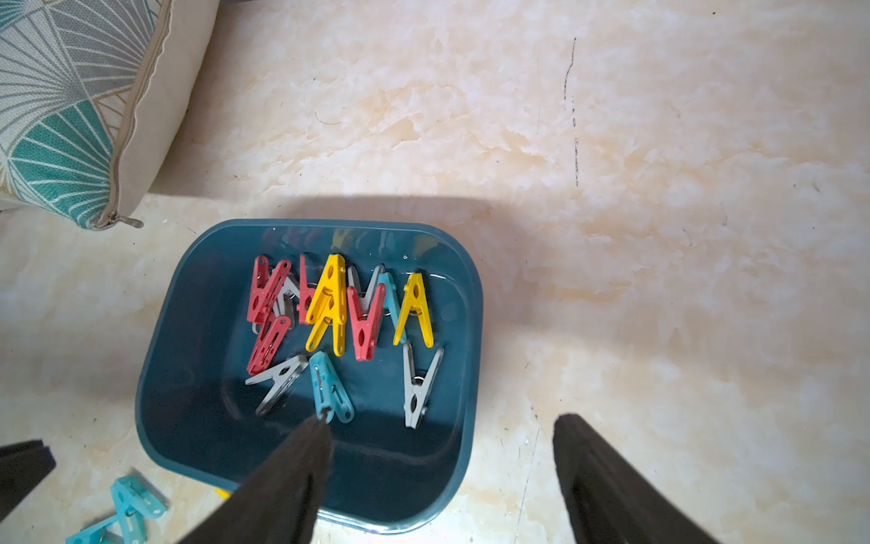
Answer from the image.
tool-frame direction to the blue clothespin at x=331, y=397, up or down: down
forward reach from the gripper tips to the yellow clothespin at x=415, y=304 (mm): 140
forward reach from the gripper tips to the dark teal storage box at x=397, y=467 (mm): 73
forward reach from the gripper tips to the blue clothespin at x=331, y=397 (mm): 105
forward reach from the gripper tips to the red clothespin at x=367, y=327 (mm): 125
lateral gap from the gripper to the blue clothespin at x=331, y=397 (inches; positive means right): -3.2
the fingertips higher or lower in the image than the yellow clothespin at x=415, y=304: lower
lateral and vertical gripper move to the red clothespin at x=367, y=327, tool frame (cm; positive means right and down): [-5.4, 5.3]
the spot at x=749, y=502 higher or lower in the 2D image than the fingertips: lower
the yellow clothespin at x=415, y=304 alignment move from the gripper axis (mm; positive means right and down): [-18, 43]
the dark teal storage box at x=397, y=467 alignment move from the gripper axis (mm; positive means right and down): [-29, 128]
